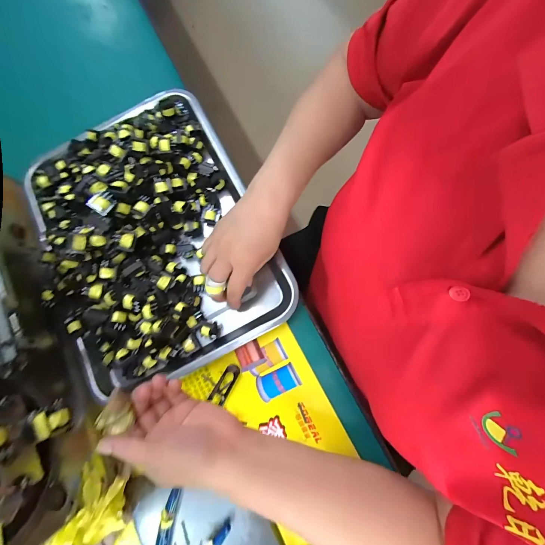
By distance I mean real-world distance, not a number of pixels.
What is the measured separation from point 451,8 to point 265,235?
0.221 m

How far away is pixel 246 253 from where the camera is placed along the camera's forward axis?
0.301 m

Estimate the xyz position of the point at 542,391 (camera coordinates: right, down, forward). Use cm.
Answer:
(13.4, 5.9, 13.9)

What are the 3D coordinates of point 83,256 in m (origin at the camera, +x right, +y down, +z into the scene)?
(-0.226, -0.019, 0.335)

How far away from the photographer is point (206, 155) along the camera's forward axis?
16.84 inches

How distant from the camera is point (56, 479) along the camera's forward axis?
26.4cm

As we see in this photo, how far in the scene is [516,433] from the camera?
155 mm

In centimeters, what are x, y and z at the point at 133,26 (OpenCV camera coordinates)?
(-43.6, -77.1, 88.0)

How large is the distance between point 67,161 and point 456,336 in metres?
0.521

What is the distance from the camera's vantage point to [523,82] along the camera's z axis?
14.3 centimetres

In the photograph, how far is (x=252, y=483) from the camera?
0.792 feet

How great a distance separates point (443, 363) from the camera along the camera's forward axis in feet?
0.605

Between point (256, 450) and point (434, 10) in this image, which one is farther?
point (256, 450)

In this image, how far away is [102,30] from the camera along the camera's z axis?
883 millimetres

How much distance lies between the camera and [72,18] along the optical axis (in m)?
0.837

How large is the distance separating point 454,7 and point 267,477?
37.9 centimetres

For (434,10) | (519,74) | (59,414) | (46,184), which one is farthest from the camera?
(46,184)

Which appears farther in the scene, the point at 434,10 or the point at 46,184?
the point at 46,184

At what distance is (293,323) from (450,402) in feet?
0.648

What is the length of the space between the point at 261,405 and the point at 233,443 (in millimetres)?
89

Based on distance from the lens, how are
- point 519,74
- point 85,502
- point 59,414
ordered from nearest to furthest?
point 519,74, point 59,414, point 85,502

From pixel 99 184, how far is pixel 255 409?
1.084 ft

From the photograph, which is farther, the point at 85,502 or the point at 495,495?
the point at 85,502
